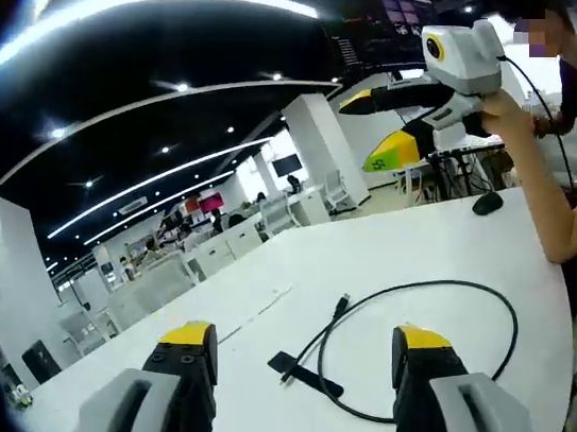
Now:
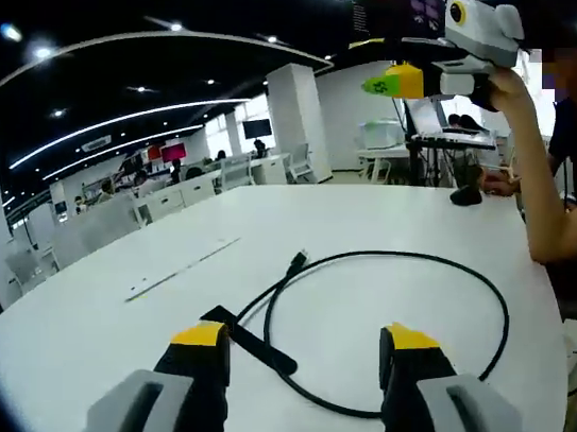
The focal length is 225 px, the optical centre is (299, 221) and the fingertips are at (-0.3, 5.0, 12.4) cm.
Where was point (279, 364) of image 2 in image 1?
[330, 391]
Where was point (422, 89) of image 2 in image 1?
[417, 154]
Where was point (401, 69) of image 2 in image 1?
[395, 141]
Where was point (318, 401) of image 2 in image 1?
[359, 415]
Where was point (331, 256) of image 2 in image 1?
[369, 295]
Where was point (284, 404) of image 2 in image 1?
[334, 420]
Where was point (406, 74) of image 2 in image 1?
[400, 145]
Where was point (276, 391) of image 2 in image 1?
[328, 413]
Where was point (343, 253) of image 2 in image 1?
[380, 291]
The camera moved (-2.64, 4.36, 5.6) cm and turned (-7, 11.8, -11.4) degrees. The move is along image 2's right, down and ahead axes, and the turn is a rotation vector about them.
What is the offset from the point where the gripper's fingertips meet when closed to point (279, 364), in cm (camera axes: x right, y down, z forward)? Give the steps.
Same point in image 1: (330, 391)
Lens distortion: too large to triangulate
Depth by eye ≈ 17.7 cm
Right of the camera ≈ -1.9 cm
Down from the camera ≈ 13.3 cm
Offset = (right, down, depth) - fingertips = (-1.9, 13.3, 17.7) - (-0.3, 5.0, 12.4) = (-1.6, 8.3, 5.3) cm
If I closed now, would that point be between the fingertips? no
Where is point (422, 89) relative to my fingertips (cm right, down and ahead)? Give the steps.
Same point in image 1: (417, 154)
Lens distortion: too large to triangulate
Depth by eye ≈ 13.5 cm
Right of the camera ≈ 9.6 cm
Down from the camera ≈ -10.4 cm
Offset = (right, down, depth) - fingertips = (9.6, -10.4, 13.5) - (-0.3, 5.0, 12.4) = (9.9, -15.4, 1.1) cm
If I closed now, would that point be between the fingertips? no
